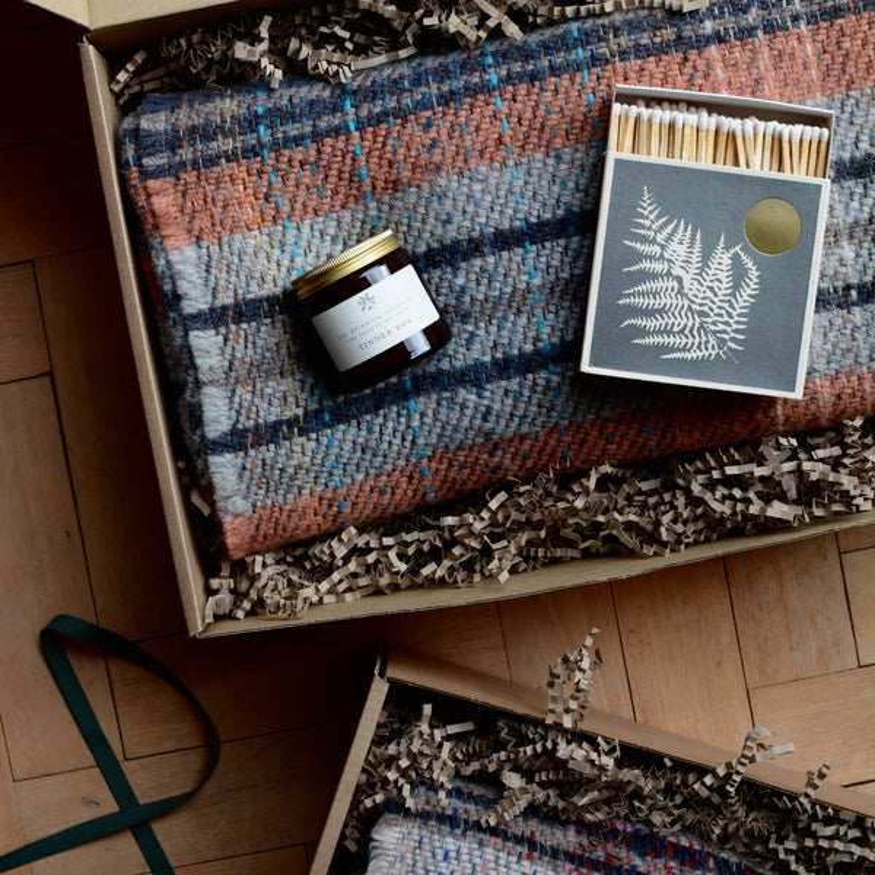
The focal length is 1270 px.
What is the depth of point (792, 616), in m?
0.764
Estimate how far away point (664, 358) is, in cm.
63.9
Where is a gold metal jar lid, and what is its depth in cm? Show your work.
Location: (344, 263)
Endpoints: (295, 289), (397, 238)
Size in the image = sqrt((397 - 295)^2 + (289 - 238)^2) = 114 px
Actual size: about 5.6 cm
Depth = focal length * actual size / size in the image = 1270 * 5.6 / 114 = 62.4 cm
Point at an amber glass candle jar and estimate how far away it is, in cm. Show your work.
Location: (371, 311)
Endpoints: (337, 255), (406, 366)
Size in the image = sqrt((406 - 337)^2 + (366 - 255)^2) = 131 px
Actual size: about 6.5 cm
Depth = focal length * actual size / size in the image = 1270 * 6.5 / 131 = 63.0 cm
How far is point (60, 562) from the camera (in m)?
0.766
